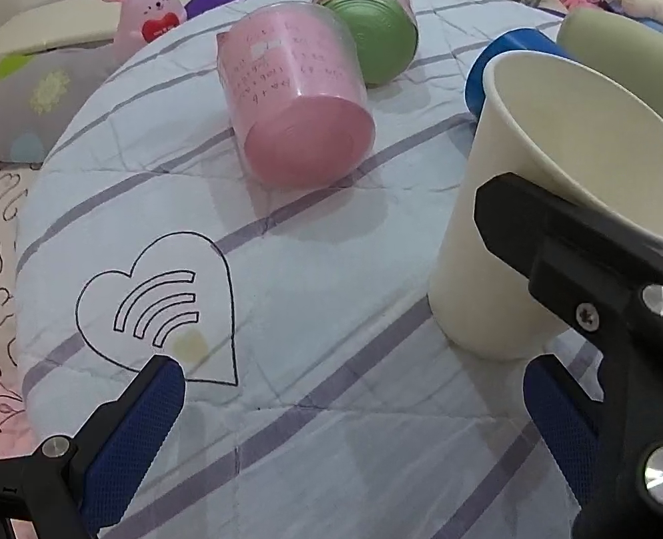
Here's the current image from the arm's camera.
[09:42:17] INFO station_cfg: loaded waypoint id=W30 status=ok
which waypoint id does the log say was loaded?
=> the log says waypoint W30 was loaded.
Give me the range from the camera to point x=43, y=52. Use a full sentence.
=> Point x=43, y=52 appears at a camera distance of 818mm.
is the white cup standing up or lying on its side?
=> standing upright
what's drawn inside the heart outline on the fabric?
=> there are three curved bands inside the heart, a bit like a wifi symbol.
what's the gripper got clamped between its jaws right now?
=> nothing
